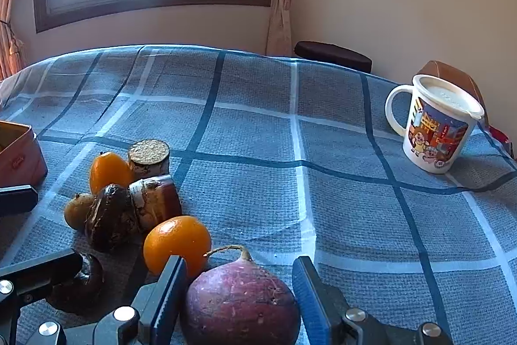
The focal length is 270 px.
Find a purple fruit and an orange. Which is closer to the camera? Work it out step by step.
Purple fruit: at (240, 316), depth ≈ 8.6 cm
Orange: at (182, 235), depth ≈ 13.8 cm
Comparison: 8.6 < 13.8
Answer: purple fruit
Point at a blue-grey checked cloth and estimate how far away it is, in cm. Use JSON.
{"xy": [289, 160], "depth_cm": 24.4}
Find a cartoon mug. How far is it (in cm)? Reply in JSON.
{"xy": [444, 115], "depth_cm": 21.0}
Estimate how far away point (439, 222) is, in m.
0.200
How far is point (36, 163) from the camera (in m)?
0.197
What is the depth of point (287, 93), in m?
0.326
